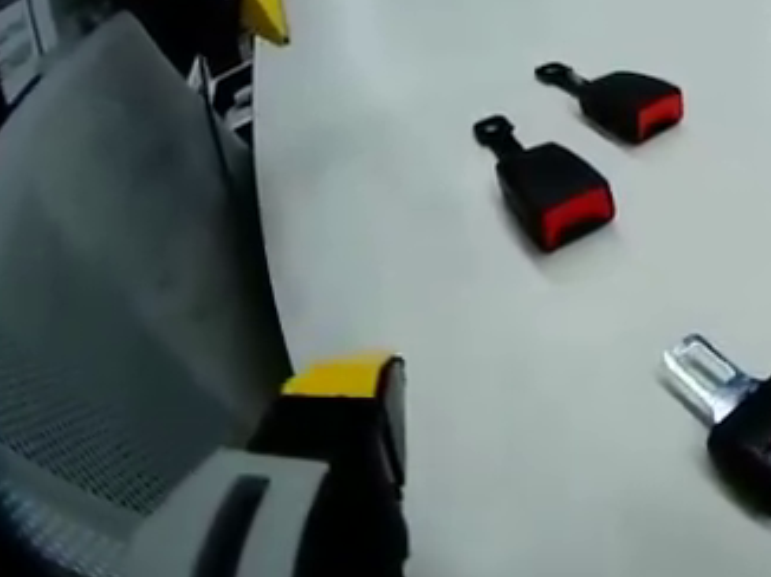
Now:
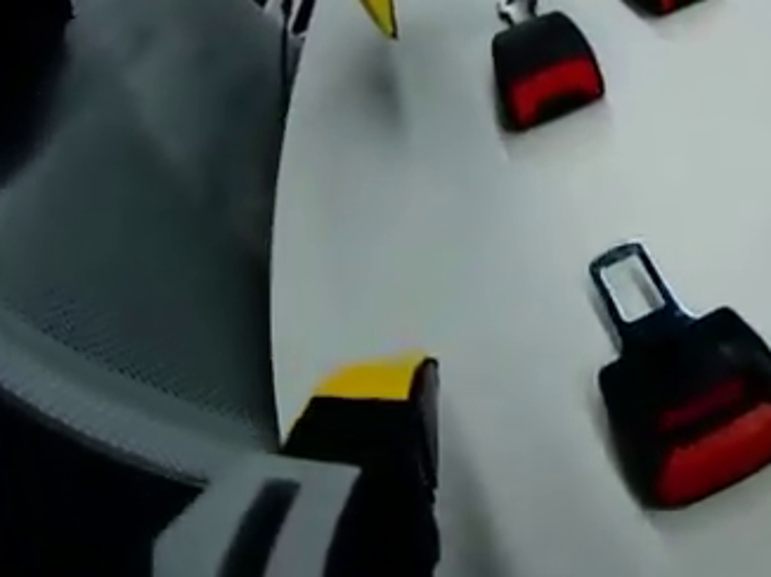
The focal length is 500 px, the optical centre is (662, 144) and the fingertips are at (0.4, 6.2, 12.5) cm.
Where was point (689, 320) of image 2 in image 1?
[759, 381]
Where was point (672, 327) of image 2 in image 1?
[750, 387]
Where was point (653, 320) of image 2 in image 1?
[732, 386]
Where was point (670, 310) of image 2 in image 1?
[740, 378]
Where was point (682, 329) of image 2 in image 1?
[758, 387]
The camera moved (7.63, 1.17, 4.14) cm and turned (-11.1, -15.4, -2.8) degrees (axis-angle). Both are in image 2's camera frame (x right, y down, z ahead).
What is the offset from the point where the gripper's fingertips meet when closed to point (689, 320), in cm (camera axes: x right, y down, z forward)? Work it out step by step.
In image 1: (759, 381)
Lens distortion: large, but it mostly cancels out here
Without the rotation = (759, 381) rotated by (11.1, 15.4, 2.8) degrees = (887, 293)
Disparity in x = 887 - 689 = 198 px
Pixels from centre = 887 - 662 = 225 px
Depth = (focal length * move right - pixels from centre * move ahead) / disparity = (500 * 7.63 - 225 * 4.14) / 198 = (3815 - 931.5) / 198 = 2883.5 / 198 = 14.6 cm
Right of the camera: about 0.8 cm
Down from the camera: about 5.4 cm
From the fingertips = (right, down, depth) - fingertips = (0.8, 5.4, 14.6) - (0.4, 6.2, 12.5) = (0.4, -0.8, 2.1) cm
Would the fingertips close on that exact spot? no
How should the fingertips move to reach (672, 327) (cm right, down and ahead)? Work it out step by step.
In image 1: (750, 387)
Lens distortion: large, but it mostly cancels out here
Without the rotation = (750, 387) rotated by (11.1, 15.4, 2.8) degrees = (877, 298)
Disparity in x = 877 - 672 = 205 px
Pixels from centre = 877 - 662 = 215 px
Depth = (focal length * move right - pixels from centre * move ahead) / disparity = (500 * 7.63 - 215 * 4.14) / 205 = (3815 - 890.1) / 205 = 2924.9 / 205 = 14.3 cm
Right of the camera: about 0.3 cm
Down from the camera: about 5.5 cm
From the fingertips = (right, down, depth) - fingertips = (0.3, 5.5, 14.3) - (0.4, 6.2, 12.5) = (-0.1, -0.7, 1.8) cm
Would the fingertips close on that exact spot? no
